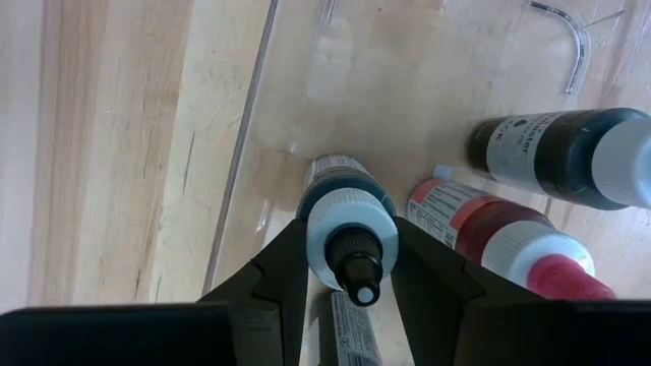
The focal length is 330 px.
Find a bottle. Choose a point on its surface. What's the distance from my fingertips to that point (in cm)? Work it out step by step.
Where the fingertips would meet: pixel (356, 236), depth ~ 10.9 cm
Bottle: pixel (573, 156), depth ~ 11.2 cm
Forward = object depth - fingertip depth = 11.2 - 10.9 = 0.3 cm
Right of the fingertips ~ 7.5 cm
Down from the fingertips ~ -2.7 cm
Straight-line distance = sqrt(forward**2 + right**2 + down**2) = sqrt(0.3**2 + 7.5**2 + (-2.7)**2) = 8.0 cm
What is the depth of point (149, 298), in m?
0.20
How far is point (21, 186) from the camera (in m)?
0.19
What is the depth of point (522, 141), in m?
0.14
